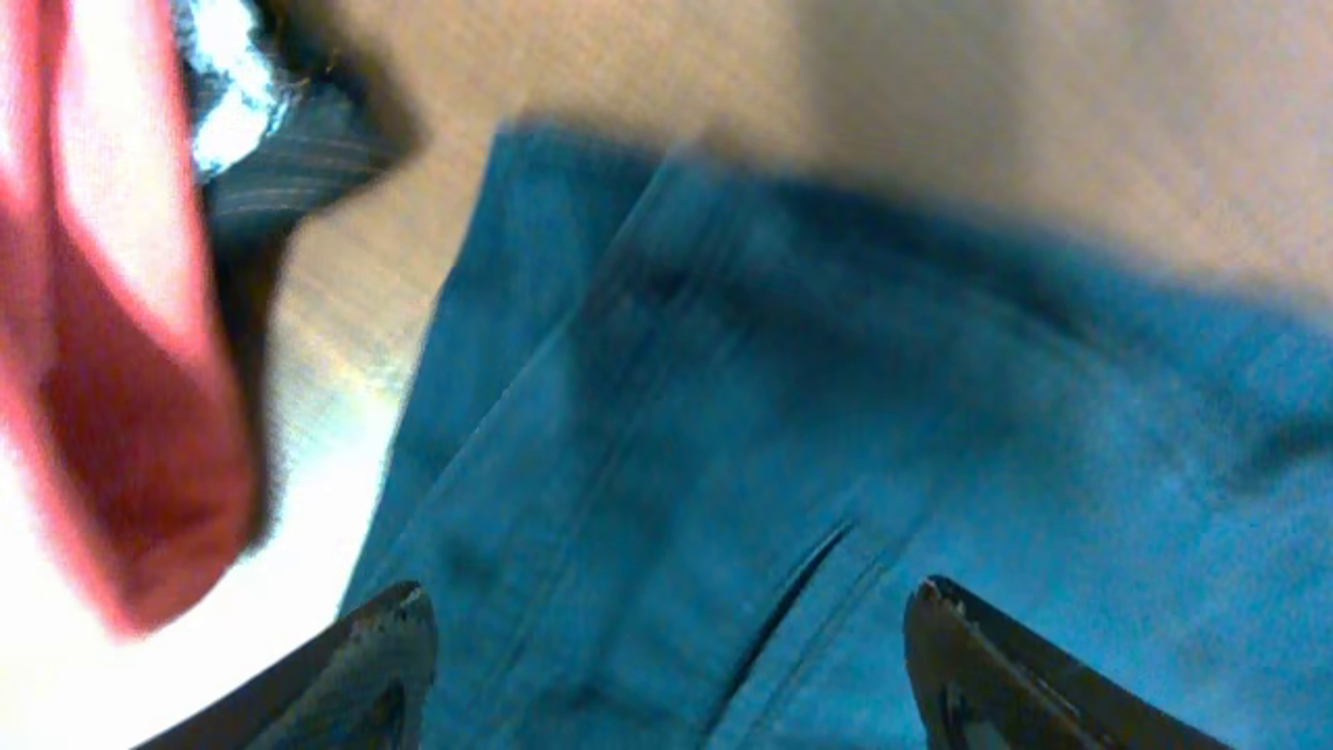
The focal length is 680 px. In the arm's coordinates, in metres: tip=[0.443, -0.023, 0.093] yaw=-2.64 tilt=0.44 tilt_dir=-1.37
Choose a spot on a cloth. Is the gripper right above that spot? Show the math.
Cloth: pixel (788, 394)
Going straight down, the gripper lands at: (618, 480)
Error right in the image ~ 0.050 m
Error up in the image ~ 0.025 m
Image right, in the arm's axes = (cos(yaw), sin(yaw)) = (cos(-2.64), sin(-2.64)) = (-0.877, -0.481)
Image up, in the arm's axes = (-sin(yaw), cos(yaw)) = (0.481, -0.877)
Move = error right * image right + error up * image up = 0.050 * (-0.877, -0.481) + 0.025 * (0.481, -0.877) = (-0.032, -0.046) m
Goal = tip + move = (0.443, -0.023) + (-0.032, -0.046) = (0.411, -0.069) m
Length of the move = sqrt((-0.032)**2 + (-0.046)**2) = 0.056 m
Lined up (within 0.02 m)? 0.056 >= 0.02, so no
